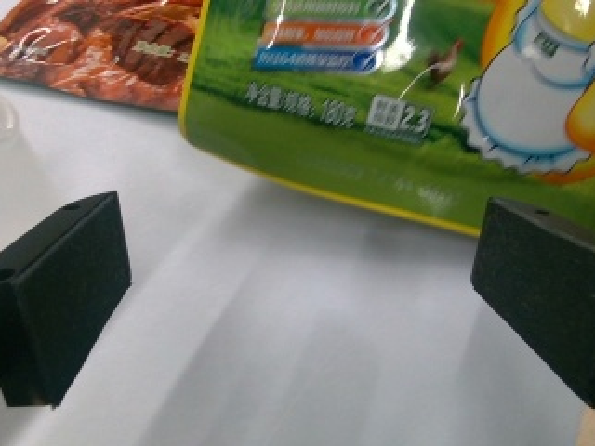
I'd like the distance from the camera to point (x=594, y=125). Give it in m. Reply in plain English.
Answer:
Point (x=594, y=125) has a depth from the camera of 0.129 metres.
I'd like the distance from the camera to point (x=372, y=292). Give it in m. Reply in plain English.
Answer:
Point (x=372, y=292) has a depth from the camera of 0.141 metres.
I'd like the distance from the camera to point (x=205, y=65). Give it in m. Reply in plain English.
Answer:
Point (x=205, y=65) has a depth from the camera of 0.125 metres.
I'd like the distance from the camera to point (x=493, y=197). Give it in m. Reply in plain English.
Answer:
Point (x=493, y=197) has a depth from the camera of 0.094 metres.
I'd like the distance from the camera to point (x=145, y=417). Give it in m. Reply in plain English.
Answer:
Point (x=145, y=417) has a depth from the camera of 0.119 metres.
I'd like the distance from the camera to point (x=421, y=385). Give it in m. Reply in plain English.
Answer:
Point (x=421, y=385) has a depth from the camera of 0.124 metres.
